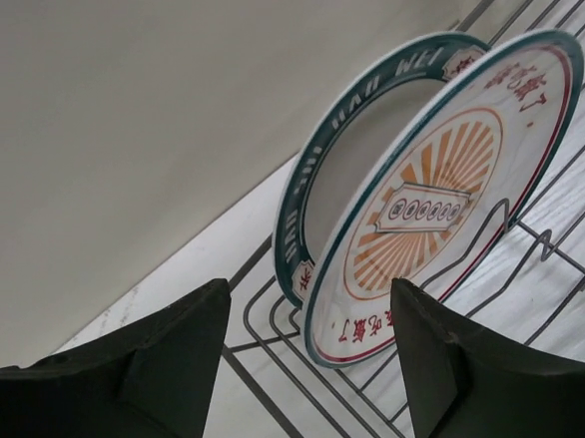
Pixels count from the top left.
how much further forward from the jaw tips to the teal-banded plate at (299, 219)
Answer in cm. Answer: Looking down the gripper's axis, the fingertips are behind the teal-banded plate at (299, 219) by 4.9cm.
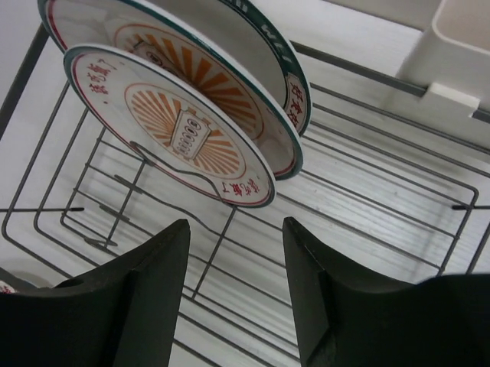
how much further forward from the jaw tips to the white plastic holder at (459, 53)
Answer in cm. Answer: Looking down the gripper's axis, the fingertips are behind the white plastic holder at (459, 53) by 7.2cm.
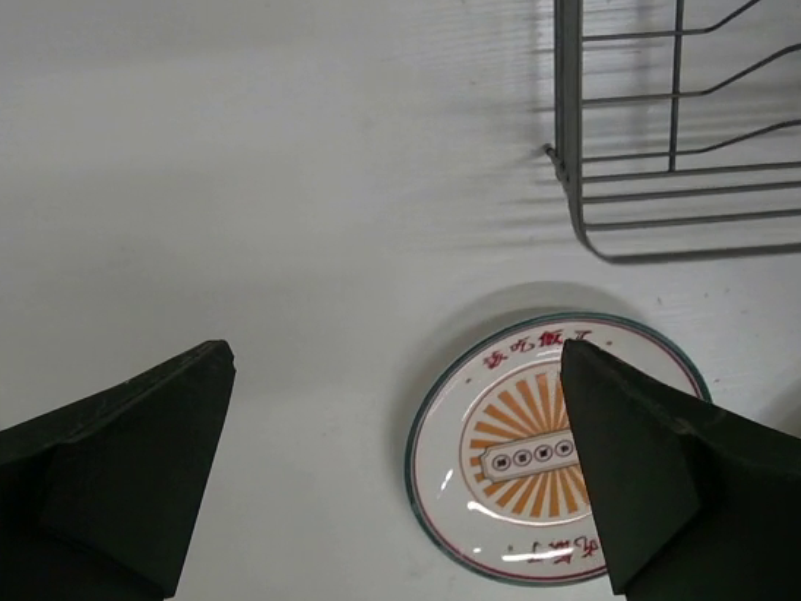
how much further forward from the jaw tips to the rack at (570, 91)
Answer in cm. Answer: Looking down the gripper's axis, the fingertips are behind the rack at (570, 91) by 11.1cm.
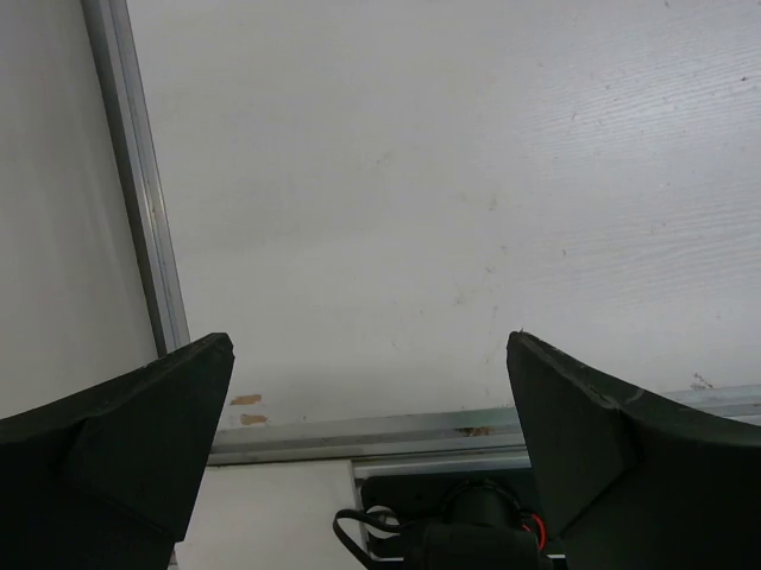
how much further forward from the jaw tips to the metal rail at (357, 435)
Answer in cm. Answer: Looking down the gripper's axis, the fingertips are behind the metal rail at (357, 435) by 7.4cm.
